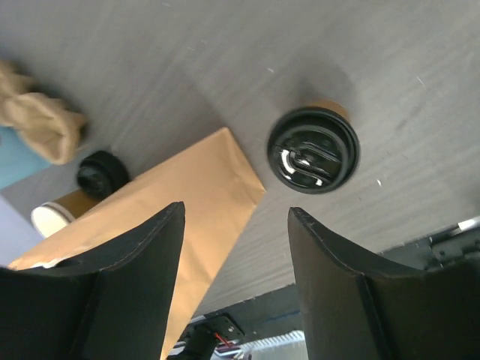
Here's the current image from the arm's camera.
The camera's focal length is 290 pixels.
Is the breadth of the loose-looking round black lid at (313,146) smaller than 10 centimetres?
yes

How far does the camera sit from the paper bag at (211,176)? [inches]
13.6

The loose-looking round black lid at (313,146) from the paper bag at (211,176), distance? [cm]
13.2

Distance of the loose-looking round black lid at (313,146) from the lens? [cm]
26.5

